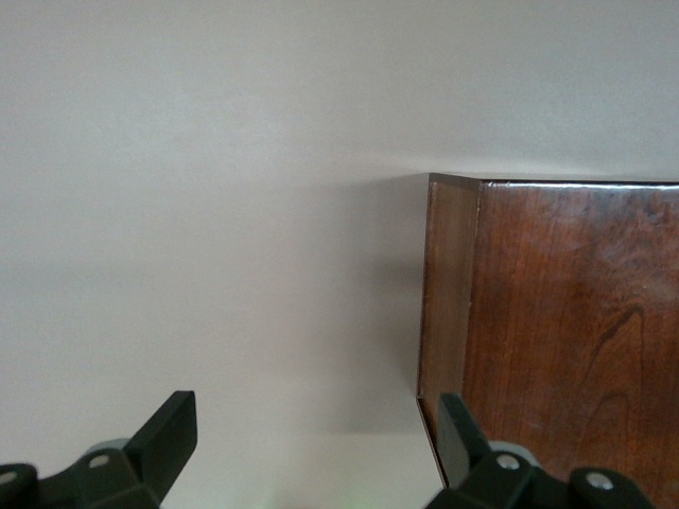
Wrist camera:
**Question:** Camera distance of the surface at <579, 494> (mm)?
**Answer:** 93 mm

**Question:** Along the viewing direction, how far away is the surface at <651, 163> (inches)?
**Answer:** 22.0 in

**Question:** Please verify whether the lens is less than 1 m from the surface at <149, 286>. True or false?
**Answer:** true

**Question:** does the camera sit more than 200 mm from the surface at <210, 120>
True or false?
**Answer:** true

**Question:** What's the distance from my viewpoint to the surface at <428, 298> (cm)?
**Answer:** 55.6 cm

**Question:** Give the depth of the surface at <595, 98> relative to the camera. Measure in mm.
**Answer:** 538 mm

